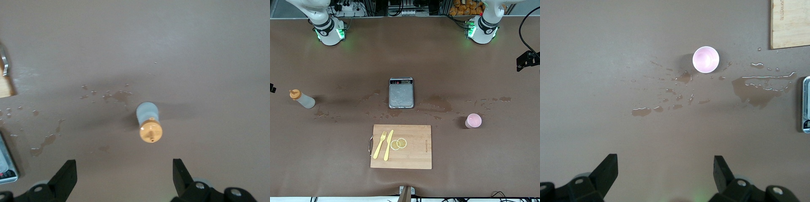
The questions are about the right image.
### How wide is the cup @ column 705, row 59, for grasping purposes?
Probably around 79 mm.

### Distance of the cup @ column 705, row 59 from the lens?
Around 500 mm.

